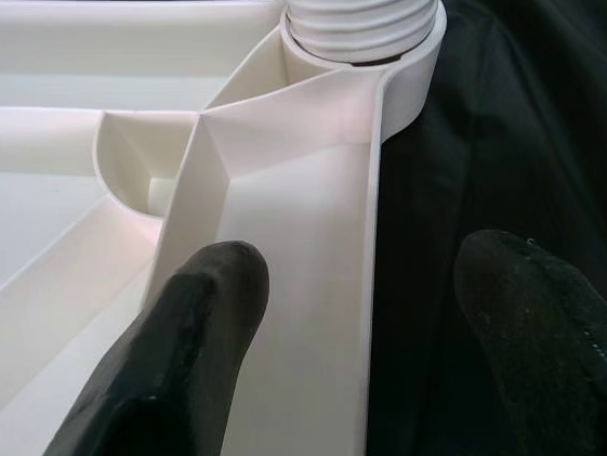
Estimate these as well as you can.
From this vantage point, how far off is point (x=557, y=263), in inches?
3 in
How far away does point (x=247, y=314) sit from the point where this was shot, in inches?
4 in
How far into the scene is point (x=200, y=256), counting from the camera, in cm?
9 cm
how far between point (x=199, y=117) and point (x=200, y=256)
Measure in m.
0.08 m
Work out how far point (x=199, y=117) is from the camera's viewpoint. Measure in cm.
16 cm
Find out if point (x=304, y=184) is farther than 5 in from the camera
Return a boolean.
true
